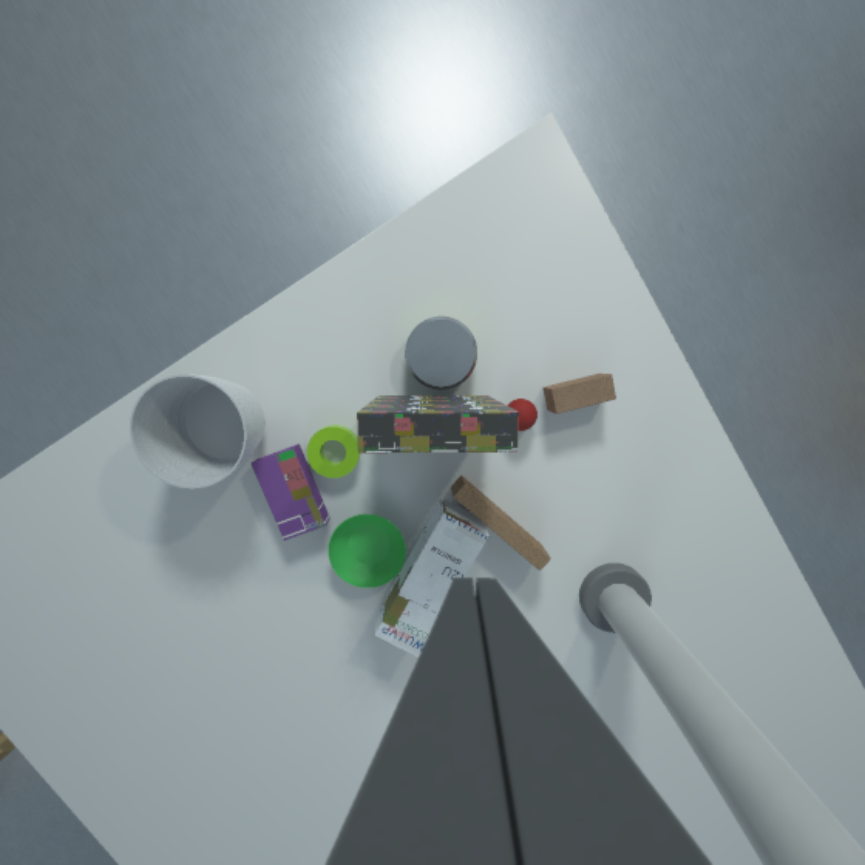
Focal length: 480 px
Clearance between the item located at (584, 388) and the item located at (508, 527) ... 133mm
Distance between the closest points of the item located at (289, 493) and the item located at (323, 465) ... 8mm
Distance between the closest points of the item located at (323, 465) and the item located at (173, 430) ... 55mm
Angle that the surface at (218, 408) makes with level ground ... 0 deg
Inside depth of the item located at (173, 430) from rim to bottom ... 91mm
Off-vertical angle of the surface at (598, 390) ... 90 deg
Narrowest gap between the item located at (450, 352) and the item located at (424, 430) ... 9mm
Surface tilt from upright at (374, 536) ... 89 deg
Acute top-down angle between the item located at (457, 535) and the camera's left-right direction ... 62 deg
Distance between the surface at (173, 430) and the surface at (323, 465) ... 179mm
